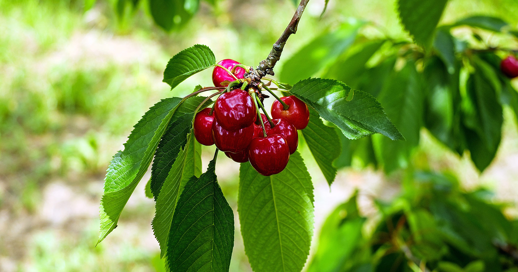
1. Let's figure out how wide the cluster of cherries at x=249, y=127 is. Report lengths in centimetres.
5.4 centimetres.
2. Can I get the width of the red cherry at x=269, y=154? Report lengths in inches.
0.9 inches.
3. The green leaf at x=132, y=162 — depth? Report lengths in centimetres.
28.6 centimetres.
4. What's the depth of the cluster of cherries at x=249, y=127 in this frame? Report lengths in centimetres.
29.2 centimetres.
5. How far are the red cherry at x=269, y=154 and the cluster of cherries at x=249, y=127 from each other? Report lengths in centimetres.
2.1 centimetres.
